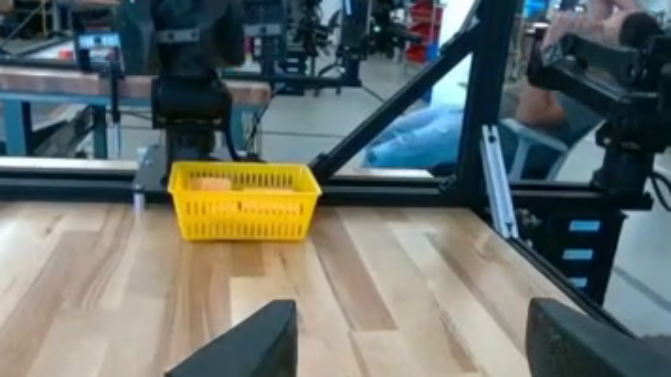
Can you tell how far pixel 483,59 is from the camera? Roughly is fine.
75 centimeters

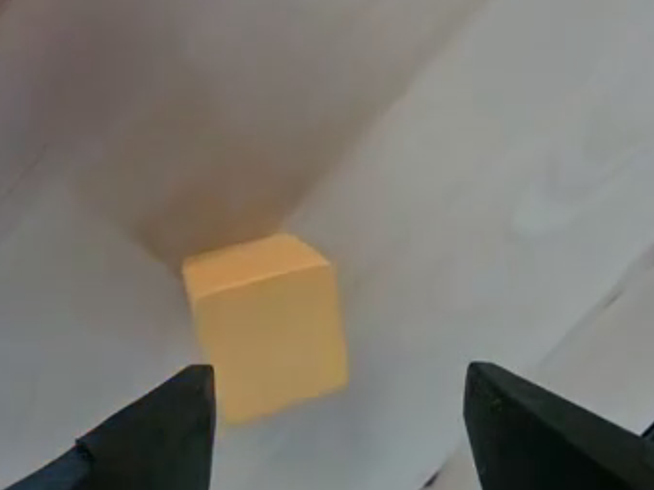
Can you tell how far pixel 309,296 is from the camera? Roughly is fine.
12 centimeters

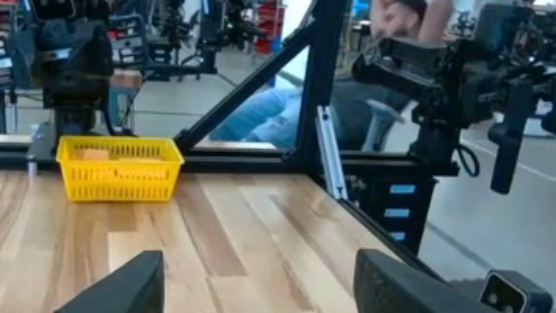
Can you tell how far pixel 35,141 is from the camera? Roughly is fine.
74 centimeters

